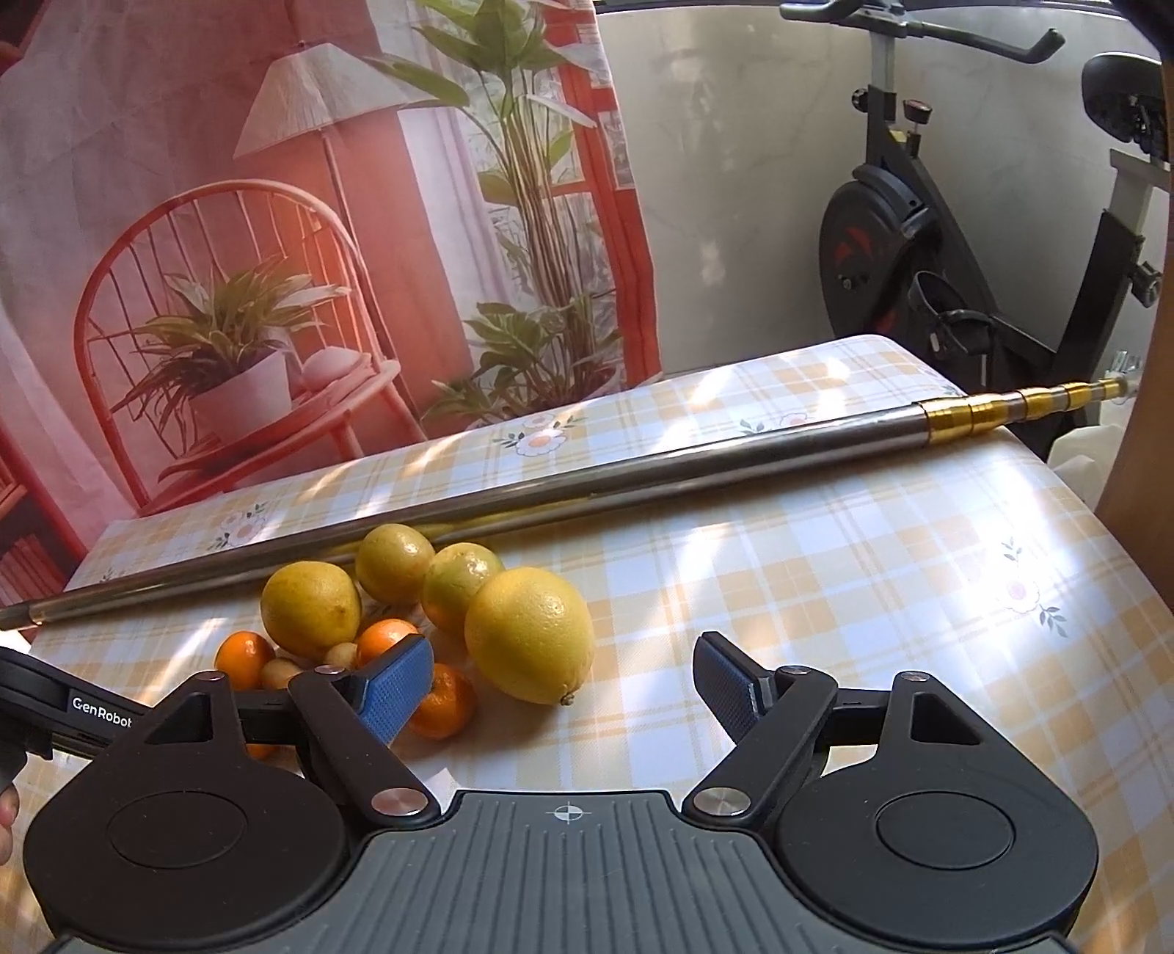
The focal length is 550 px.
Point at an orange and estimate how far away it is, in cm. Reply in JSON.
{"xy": [446, 710], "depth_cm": 22.7}
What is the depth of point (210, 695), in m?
0.074
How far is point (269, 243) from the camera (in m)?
0.557
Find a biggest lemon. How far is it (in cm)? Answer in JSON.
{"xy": [527, 624], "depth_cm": 21.9}
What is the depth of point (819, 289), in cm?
126.8
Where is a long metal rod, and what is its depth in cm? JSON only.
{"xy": [666, 475], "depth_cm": 31.4}
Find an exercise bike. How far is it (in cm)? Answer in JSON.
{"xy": [899, 266], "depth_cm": 81.1}
